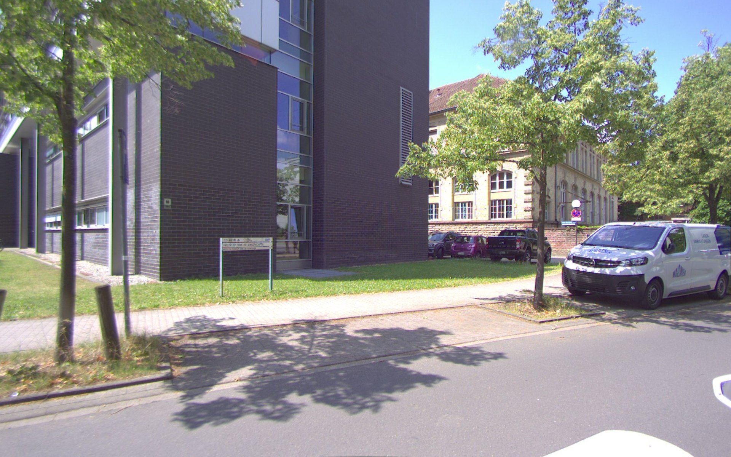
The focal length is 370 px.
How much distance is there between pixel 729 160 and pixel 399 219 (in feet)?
39.9

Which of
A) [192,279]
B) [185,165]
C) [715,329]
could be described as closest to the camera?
[715,329]

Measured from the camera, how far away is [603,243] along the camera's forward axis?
8.98 m

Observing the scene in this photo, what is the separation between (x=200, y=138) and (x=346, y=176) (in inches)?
246

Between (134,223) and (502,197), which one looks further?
(502,197)

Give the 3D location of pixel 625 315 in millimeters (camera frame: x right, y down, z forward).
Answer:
(4982, 1563, 7264)

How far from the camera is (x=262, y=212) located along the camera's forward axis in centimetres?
1298

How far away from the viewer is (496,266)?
1519 centimetres

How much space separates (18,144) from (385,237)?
87.3 ft

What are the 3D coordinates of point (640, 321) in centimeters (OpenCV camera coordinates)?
(491, 156, 676)

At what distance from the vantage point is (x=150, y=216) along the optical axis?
10810 millimetres

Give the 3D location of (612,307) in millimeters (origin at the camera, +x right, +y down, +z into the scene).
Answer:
(5169, 1552, 7949)

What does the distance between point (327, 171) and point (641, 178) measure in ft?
34.7

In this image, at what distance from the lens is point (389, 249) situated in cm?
1820

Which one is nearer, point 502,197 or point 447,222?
point 502,197

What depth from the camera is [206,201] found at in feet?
37.7

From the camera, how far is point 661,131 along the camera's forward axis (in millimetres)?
10862

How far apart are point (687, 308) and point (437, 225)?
92.2 feet

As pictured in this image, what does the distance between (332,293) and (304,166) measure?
823 cm

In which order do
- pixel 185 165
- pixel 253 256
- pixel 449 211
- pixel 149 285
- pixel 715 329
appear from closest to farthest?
pixel 715 329 → pixel 149 285 → pixel 185 165 → pixel 253 256 → pixel 449 211

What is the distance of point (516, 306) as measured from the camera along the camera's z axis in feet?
25.4

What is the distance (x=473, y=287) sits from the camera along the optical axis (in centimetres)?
1003
